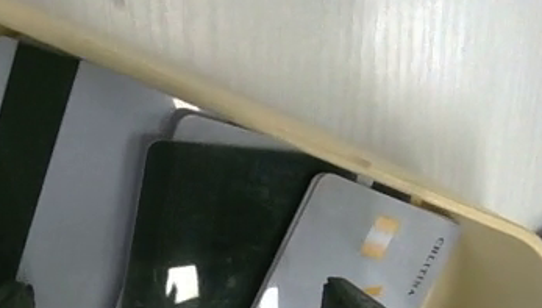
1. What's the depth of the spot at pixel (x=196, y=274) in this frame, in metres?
Somewhere near 0.159 m.
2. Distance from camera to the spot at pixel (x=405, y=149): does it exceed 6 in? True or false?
true
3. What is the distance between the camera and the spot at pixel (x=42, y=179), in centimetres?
It's about 14.2 cm away.
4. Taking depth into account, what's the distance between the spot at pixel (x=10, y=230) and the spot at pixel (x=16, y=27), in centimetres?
roughly 4.5 cm
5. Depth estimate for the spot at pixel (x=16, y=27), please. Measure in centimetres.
Its depth is about 12.6 cm.
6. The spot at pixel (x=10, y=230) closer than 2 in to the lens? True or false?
false
